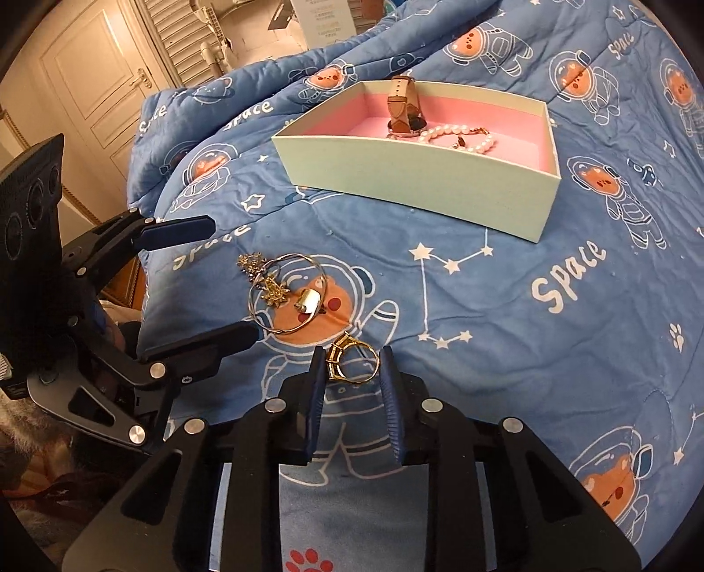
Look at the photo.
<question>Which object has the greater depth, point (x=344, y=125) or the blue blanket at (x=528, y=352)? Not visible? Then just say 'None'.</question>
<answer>point (x=344, y=125)</answer>
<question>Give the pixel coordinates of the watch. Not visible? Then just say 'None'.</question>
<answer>(x=402, y=110)</answer>
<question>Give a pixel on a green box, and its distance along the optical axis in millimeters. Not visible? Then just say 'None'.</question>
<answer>(x=418, y=185), 155 mm</answer>
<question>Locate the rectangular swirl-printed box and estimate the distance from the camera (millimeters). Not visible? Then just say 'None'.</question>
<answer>None</answer>
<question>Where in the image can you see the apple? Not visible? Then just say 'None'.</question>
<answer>None</answer>
